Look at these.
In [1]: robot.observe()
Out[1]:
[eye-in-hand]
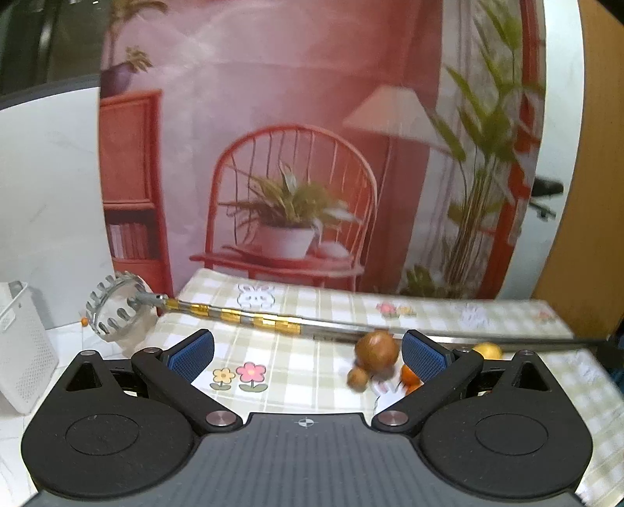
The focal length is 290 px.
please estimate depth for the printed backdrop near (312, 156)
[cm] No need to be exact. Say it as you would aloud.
Sixty-four centimetres
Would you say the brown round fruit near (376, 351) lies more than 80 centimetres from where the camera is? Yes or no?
No
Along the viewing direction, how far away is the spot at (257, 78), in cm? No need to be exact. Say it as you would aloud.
Fifty-five centimetres
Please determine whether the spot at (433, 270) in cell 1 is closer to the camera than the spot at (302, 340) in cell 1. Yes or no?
No
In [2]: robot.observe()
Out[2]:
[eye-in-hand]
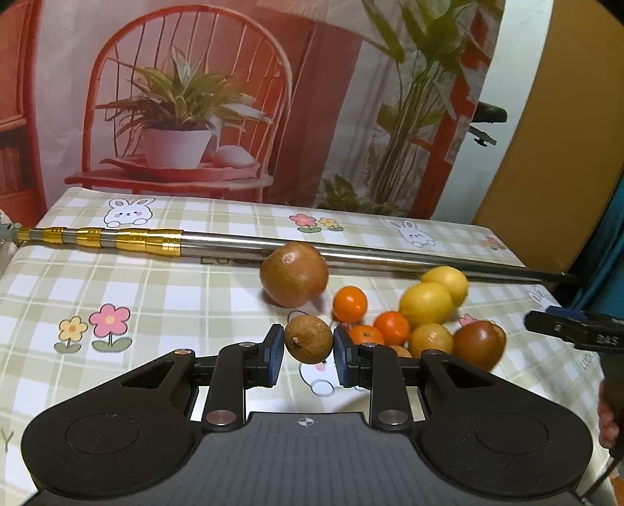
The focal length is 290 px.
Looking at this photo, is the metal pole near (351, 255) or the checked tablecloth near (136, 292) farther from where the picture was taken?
The metal pole
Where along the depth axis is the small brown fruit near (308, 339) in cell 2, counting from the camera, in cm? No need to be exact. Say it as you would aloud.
Fifteen centimetres
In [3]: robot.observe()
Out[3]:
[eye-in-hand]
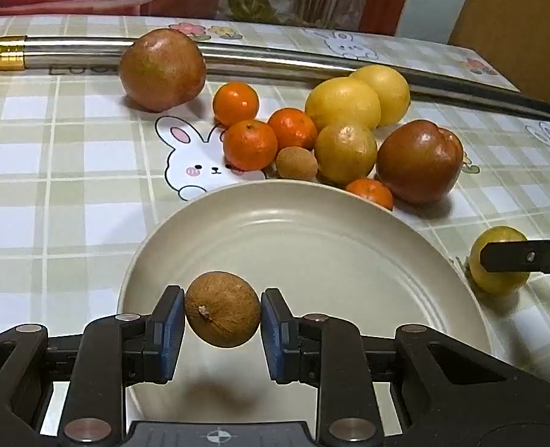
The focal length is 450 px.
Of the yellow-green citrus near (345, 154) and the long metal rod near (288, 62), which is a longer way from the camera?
The long metal rod
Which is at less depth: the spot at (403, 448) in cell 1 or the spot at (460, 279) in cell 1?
The spot at (403, 448) in cell 1
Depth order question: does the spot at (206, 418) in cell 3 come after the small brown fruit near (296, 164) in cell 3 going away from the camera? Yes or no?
No
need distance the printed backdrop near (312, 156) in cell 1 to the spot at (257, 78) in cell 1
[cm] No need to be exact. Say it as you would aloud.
Twenty-three centimetres
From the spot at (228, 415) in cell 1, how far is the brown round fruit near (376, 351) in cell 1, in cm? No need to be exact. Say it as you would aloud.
Thirty-six centimetres
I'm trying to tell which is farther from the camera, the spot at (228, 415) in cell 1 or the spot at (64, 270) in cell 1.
The spot at (64, 270) in cell 1
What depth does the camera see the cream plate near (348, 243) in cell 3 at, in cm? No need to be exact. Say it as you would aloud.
Twenty-eight centimetres
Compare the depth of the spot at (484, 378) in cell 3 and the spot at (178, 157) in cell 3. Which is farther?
The spot at (178, 157) in cell 3
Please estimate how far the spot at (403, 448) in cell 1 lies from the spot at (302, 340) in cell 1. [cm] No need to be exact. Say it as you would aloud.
Forty-two centimetres
